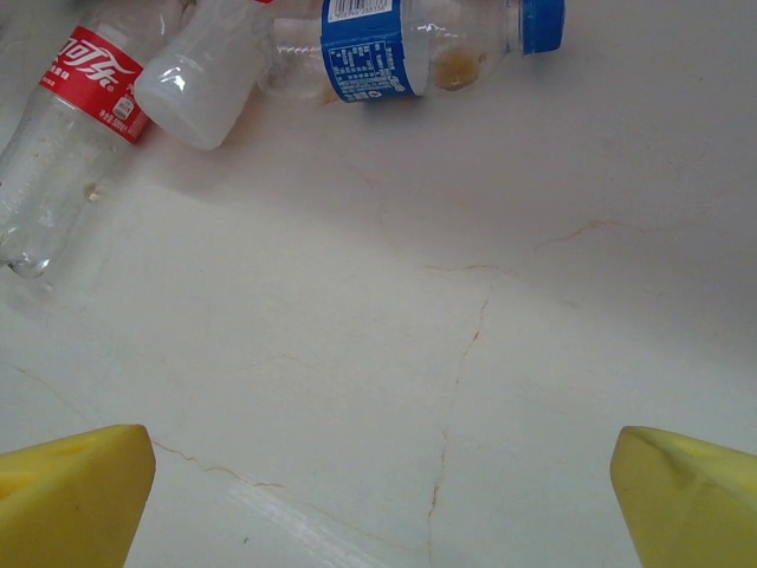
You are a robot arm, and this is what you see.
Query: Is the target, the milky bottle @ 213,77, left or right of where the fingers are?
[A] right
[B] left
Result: B
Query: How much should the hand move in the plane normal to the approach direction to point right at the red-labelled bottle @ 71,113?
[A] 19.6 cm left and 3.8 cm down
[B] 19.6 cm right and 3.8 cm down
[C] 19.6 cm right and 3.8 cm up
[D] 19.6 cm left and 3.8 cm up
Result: D
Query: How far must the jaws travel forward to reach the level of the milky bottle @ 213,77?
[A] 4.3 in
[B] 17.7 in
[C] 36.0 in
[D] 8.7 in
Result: D
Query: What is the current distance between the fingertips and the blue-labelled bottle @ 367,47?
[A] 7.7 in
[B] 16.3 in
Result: A
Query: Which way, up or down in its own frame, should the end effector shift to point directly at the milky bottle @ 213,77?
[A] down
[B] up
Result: B
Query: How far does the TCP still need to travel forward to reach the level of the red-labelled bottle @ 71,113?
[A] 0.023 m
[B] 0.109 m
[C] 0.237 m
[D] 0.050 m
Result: C
